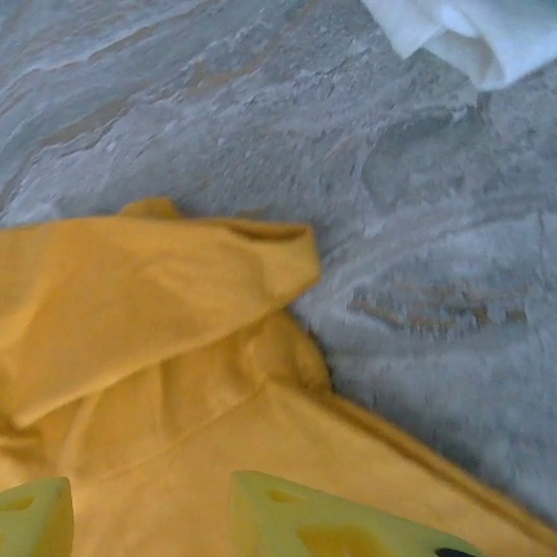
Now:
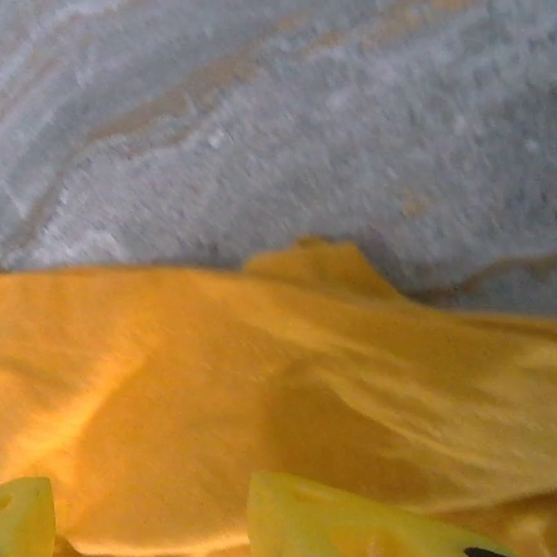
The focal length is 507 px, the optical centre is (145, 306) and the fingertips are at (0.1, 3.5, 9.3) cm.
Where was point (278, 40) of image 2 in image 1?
[141, 94]
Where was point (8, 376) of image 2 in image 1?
out of view
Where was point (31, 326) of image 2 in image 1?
out of view
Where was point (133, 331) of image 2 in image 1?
[59, 260]
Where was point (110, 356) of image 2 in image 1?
[44, 277]
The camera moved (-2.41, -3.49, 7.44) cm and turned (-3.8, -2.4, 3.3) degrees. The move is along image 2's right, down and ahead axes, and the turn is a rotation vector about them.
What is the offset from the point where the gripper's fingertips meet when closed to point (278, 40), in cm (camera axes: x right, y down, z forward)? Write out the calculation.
In image 1: (141, 94)
Lens distortion: small
Without the rotation = (141, 94) rotated by (3.8, 2.4, -3.3) degrees = (149, 53)
Disparity in x = 149 - 278 = -129 px
Pixels from centre = 149 - 145 = 4 px
Depth = (focal length · move right - pixels from centre · move ahead) / disparity = (507 · (-2.41) - 4 · 7.44) / (-129) = (-1221.87 - 29.76) / (-129) = -1251.63 / (-129) = 9.7 cm
Right of the camera = (x - centre x) · depth / focal length = (278 - 145) · 9.7 / 507 = 2.5 cm
Down from the camera = (y - centre y) · depth / focal length = (40 - 306) · 9.7 / 507 = -5.1 cm
From the fingertips = (right, down, depth) - fingertips = (2.5, -5.1, 9.7) - (0.1, 3.5, 9.3) = (2.4, -8.6, 0.4) cm
If I closed now, would that point be between the fingertips? no
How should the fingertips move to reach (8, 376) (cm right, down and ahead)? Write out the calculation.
In image 1: out of view, so can't triangulate
Depth by eye ≈ 15.2 cm
Right of the camera = (x - centre x) · depth / focal length = (8 - 145) · 15.2 / 507 = -4.1 cm
Down from the camera = (y - centre y) · depth / focal length = (376 - 306) · 15.2 / 507 = 2.1 cm
From the fingertips = (right, down, depth) - fingertips = (-4.1, 2.1, 15.2) - (0.1, 3.5, 9.3) = (-4.2, -1.4, 5.9) cm
If I closed now, would that point be between the fingertips? no
